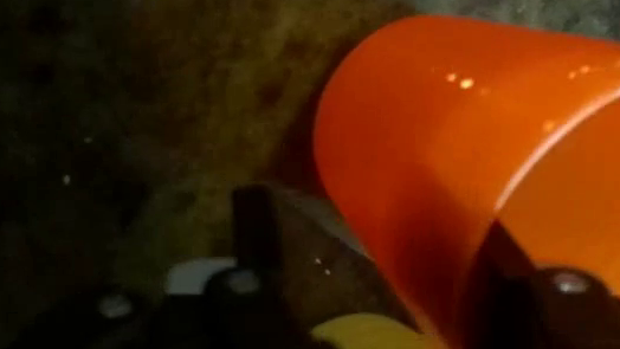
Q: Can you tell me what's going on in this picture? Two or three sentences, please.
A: A bright orange cup fills much of the right side of a dim, blurry close-up, against a dark, mottled surface. Black parts that look like a gripper's fingers reach in along the bottom edge. Part of a yellow object with a curved edge and a small whitish shape also show near the bottom.
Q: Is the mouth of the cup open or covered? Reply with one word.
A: Open
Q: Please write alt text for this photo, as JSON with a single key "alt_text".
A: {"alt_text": "Dim, blurry close-up of a shiny orange cup on a dark mottled surface, with black gripper parts along the bottom edge."}
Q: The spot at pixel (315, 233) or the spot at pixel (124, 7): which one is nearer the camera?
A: the spot at pixel (124, 7)
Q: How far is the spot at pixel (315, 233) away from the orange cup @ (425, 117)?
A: 6.8cm
